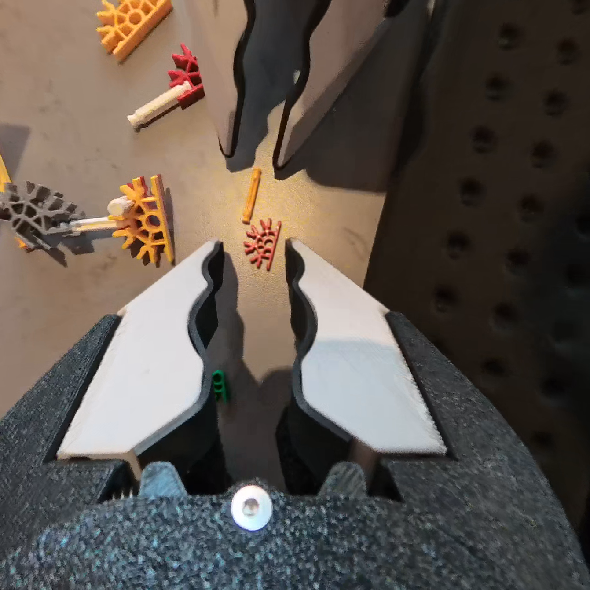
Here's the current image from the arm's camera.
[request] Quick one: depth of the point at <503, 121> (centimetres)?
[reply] 14.5
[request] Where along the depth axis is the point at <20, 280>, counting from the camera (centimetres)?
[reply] 15.8
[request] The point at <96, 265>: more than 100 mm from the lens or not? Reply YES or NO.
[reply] YES
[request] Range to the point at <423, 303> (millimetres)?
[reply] 142
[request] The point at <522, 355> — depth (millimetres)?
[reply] 144
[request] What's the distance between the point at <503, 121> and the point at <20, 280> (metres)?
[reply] 0.222
